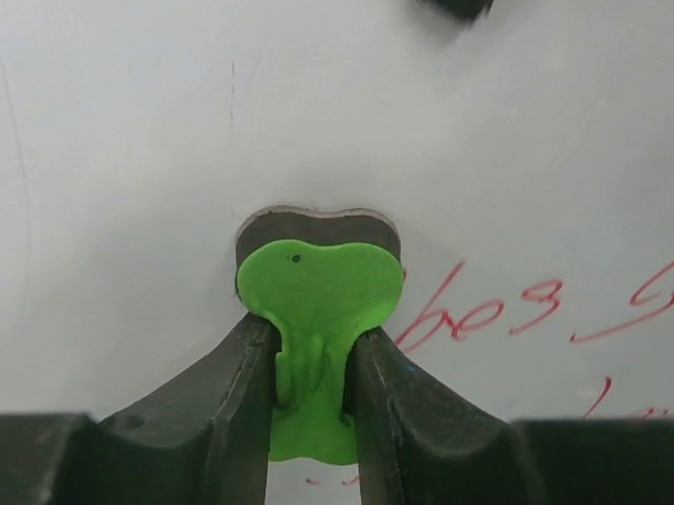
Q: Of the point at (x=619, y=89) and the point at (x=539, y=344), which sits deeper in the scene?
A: The point at (x=539, y=344).
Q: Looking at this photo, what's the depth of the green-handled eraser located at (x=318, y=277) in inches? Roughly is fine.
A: 5 inches.
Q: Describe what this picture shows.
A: A dark gripper holds a green object with a dark base against a white surface with red handwriting on it, and part of another dark object shows at the top edge.
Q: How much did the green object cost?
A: Can't tell from the photo.
